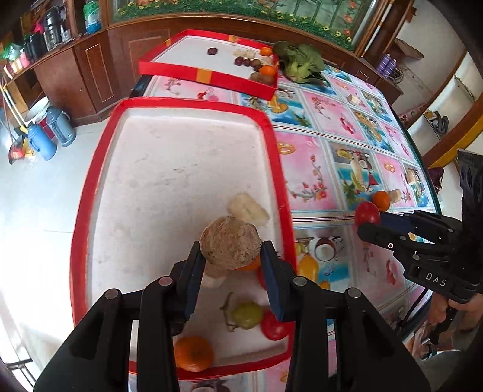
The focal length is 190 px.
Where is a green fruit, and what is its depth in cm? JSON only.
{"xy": [247, 315], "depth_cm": 13.7}
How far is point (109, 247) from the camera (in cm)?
14.9
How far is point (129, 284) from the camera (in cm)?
14.1
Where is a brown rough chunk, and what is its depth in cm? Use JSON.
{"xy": [230, 242], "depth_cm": 10.4}
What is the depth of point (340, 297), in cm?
6.4
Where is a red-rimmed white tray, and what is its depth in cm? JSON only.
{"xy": [169, 169], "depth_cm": 19.8}
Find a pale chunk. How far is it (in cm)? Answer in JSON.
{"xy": [248, 209], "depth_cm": 17.1}
